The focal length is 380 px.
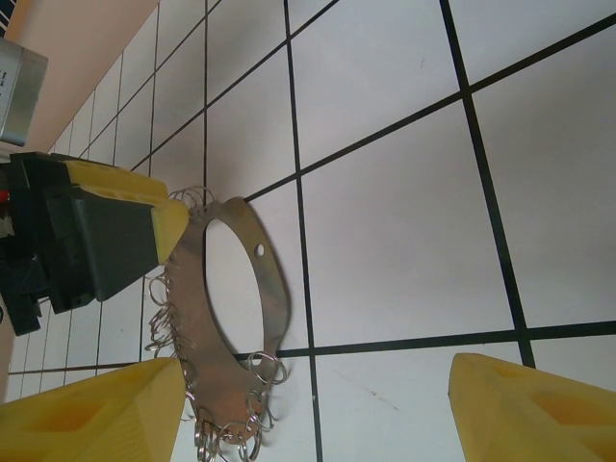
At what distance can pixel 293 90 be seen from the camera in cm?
24.1

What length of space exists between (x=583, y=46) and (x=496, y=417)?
13.3 cm

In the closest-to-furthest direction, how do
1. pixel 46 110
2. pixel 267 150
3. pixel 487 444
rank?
pixel 487 444 → pixel 267 150 → pixel 46 110

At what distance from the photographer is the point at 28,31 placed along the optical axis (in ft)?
1.62

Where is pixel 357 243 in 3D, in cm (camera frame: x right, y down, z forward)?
(2.4, 0.4, 18.6)

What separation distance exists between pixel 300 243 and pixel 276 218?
0.090 ft

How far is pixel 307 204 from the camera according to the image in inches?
8.46

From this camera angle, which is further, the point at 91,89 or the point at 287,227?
the point at 91,89

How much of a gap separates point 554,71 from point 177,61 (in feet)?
1.12

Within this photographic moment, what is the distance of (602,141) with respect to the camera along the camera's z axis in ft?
0.41

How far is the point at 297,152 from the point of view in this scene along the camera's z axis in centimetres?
22.8

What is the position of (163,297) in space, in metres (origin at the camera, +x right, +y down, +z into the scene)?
(-0.119, 0.052, 0.313)

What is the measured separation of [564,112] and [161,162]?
32.4cm

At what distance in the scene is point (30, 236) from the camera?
0.581ft

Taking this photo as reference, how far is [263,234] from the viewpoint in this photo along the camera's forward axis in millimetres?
235

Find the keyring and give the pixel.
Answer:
(281, 289)

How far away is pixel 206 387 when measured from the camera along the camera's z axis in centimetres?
24.8

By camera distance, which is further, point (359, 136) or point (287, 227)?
point (287, 227)
